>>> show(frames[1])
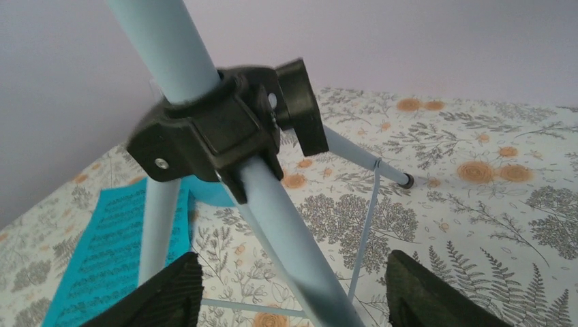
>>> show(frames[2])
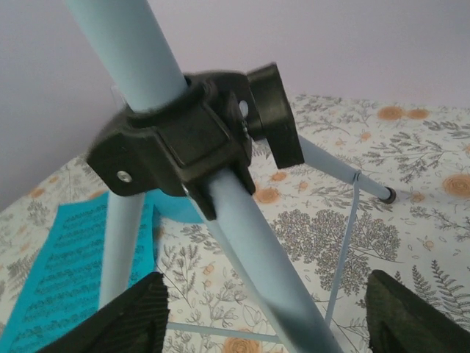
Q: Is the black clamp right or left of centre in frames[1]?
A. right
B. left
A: B
